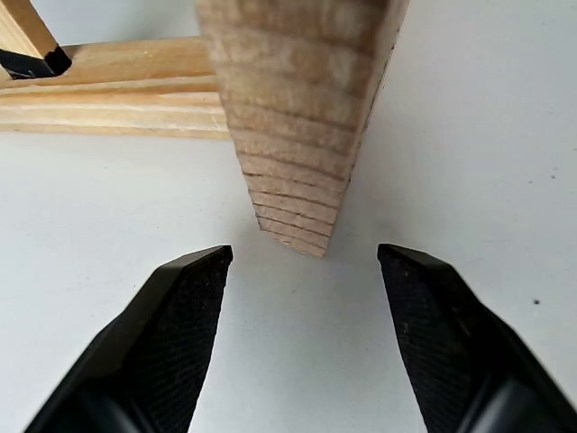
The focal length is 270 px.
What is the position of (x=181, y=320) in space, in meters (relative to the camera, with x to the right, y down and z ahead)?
(-0.027, 0.021, 0.065)

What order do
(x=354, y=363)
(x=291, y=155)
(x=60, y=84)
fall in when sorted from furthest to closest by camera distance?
(x=60, y=84) > (x=354, y=363) > (x=291, y=155)

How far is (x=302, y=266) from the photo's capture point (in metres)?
0.108

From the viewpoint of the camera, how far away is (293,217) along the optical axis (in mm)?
88

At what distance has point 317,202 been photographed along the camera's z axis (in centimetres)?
7.9

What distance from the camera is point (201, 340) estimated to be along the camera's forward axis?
76mm

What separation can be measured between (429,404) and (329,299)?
0.044 meters

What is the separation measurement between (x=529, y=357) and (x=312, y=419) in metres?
0.064

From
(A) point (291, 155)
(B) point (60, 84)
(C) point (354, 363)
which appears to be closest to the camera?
(A) point (291, 155)

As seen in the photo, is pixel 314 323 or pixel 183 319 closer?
pixel 183 319

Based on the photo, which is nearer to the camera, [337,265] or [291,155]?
[291,155]

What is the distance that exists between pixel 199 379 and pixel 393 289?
6.2cm

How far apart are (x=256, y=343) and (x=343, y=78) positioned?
86 mm

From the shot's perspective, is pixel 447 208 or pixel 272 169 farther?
pixel 447 208

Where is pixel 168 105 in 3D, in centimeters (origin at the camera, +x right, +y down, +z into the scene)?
(-5.8, -5.8, 12.3)

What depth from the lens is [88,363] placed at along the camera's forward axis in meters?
0.055

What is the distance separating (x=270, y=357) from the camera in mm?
96

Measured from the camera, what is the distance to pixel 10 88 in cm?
14.3

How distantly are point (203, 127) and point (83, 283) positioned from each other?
0.084 m

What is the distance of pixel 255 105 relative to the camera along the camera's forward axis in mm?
55

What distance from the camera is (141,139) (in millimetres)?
146

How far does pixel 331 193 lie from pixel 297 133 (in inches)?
0.83

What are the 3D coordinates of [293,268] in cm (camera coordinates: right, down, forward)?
(-0.1, 1.4, 10.8)
